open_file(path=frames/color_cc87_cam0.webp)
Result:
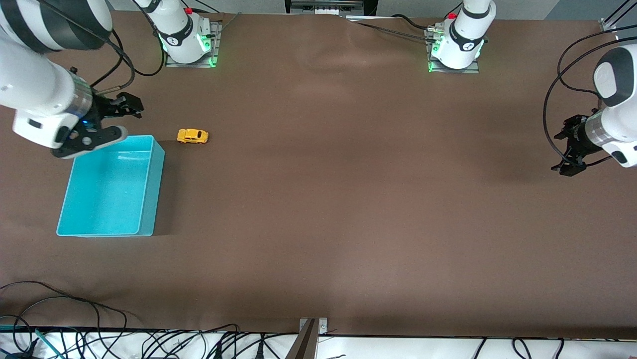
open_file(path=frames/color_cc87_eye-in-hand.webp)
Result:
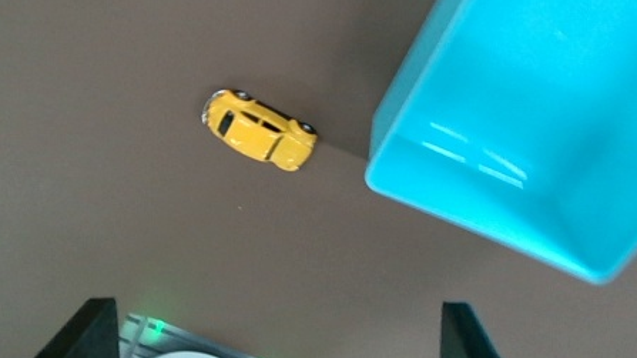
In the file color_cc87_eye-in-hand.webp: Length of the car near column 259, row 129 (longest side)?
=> approximately 11.0 centimeters
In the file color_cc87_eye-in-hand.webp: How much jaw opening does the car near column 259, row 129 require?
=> approximately 4.9 centimeters
